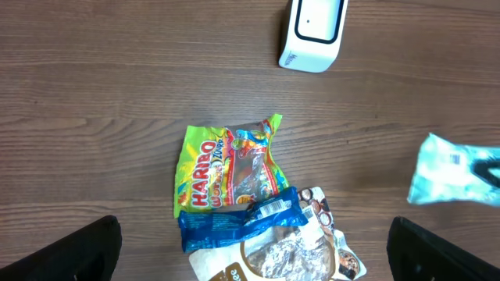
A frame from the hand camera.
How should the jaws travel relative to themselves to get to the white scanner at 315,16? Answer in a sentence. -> Go 0.100 metres right, 0.073 metres up and 0.366 metres forward.
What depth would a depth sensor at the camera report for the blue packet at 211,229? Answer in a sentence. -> It's roughly 0.359 metres from the lens.
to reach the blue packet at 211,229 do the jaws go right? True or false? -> False.
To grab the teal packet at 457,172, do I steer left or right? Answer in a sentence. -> I'd say right.
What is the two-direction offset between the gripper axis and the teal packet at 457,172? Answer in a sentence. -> In gripper coordinates, pointing the fingers straight at the teal packet at 457,172 calls for a shift of 0.239 metres right and 0.088 metres down.
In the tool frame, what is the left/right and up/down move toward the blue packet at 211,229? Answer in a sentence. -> Aligning the claw with the blue packet at 211,229 in the tool frame takes 0.055 metres left and 0.199 metres down.
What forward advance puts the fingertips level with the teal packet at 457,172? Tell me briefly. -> About 0.174 metres.
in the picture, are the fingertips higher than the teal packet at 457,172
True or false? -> False.
